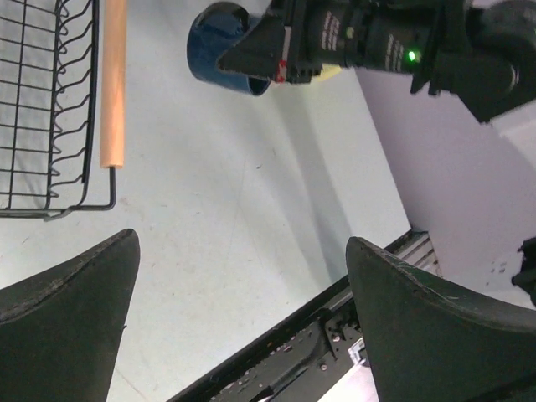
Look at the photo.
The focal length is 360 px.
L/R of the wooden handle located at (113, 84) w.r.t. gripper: Left
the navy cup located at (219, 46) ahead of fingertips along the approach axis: 0.302 m
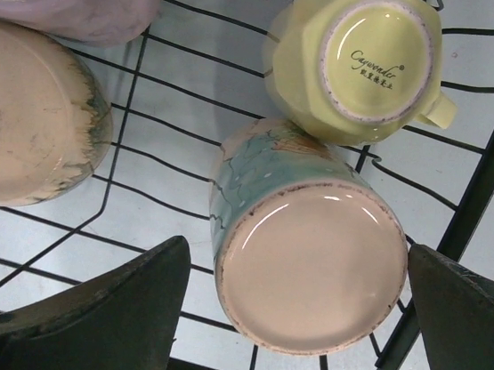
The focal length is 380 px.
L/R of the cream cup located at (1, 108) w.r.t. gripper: Left
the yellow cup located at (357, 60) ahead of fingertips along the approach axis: 0.060 m
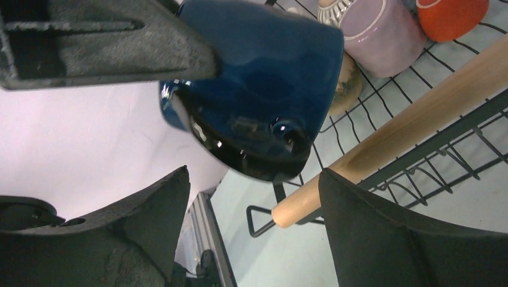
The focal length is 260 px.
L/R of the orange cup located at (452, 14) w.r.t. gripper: Right
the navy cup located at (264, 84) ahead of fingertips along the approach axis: 0.018 m
